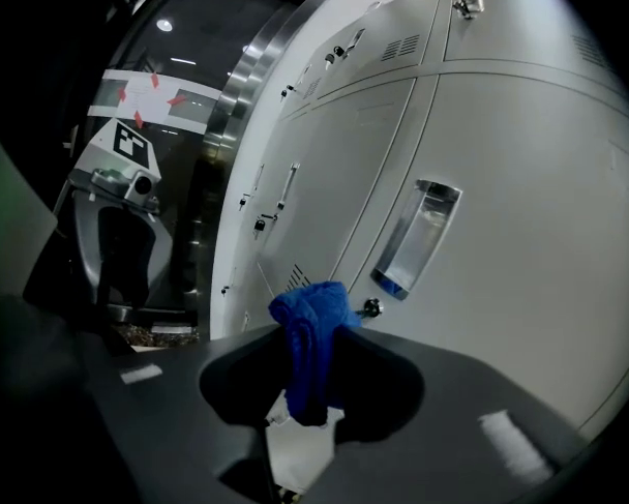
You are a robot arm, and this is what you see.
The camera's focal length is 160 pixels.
**Question:** Taking 0.05m as the threshold, is the cloth at pixel (311, 334) beyond it from the camera?
[A] Yes
[B] No
**Answer:** [A] Yes

**Question:** which is deeper the surface at (401, 231) or the surface at (178, 324)
[A] the surface at (401, 231)
[B] the surface at (178, 324)
**Answer:** [B] the surface at (178, 324)

**Question:** Looking at this photo, what's the depth of the surface at (411, 158)?
[A] 0.072m
[B] 0.123m
**Answer:** [B] 0.123m

**Question:** Length of the straight line joining the surface at (401, 231) and the cloth at pixel (311, 334)?
[A] 0.214m
[B] 0.113m
**Answer:** [B] 0.113m

**Question:** Looking at this photo, what's the depth of the surface at (343, 216)?
[A] 1.729m
[B] 0.392m
[C] 0.187m
[D] 0.824m
**Answer:** [C] 0.187m

